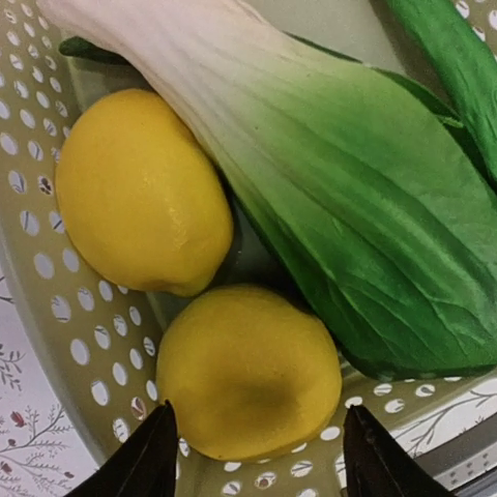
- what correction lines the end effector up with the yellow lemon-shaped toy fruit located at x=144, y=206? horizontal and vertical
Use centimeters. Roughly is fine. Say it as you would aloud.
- Four centimetres left and five centimetres up
